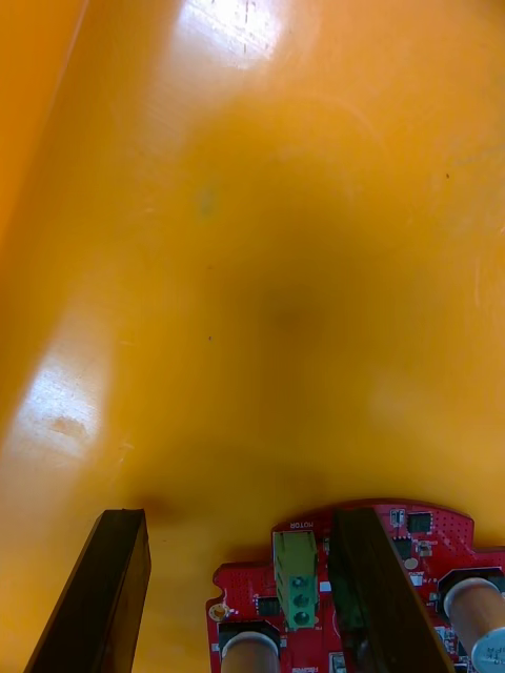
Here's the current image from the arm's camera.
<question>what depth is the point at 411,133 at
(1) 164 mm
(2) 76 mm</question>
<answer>2</answer>
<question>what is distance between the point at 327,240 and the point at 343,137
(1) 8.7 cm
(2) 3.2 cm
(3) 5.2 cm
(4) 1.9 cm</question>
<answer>4</answer>
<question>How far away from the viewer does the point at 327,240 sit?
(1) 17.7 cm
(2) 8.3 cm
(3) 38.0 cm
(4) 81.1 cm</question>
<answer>2</answer>
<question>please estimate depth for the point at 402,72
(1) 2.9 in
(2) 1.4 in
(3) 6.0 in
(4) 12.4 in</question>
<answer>1</answer>
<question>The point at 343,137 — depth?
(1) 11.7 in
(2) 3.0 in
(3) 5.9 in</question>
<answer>2</answer>
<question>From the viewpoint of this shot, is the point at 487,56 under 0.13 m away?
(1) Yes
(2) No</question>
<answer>1</answer>
